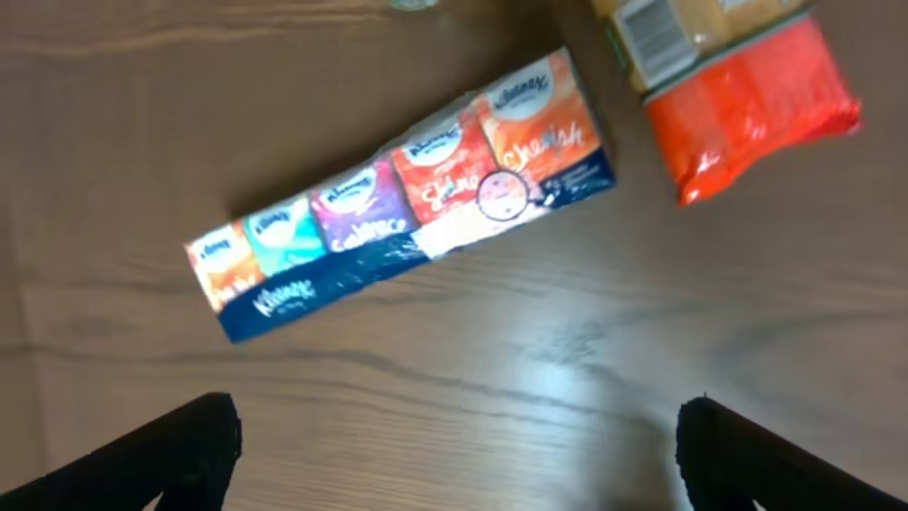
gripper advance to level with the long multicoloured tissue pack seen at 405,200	17.1 centimeters
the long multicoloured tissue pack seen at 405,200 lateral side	Left
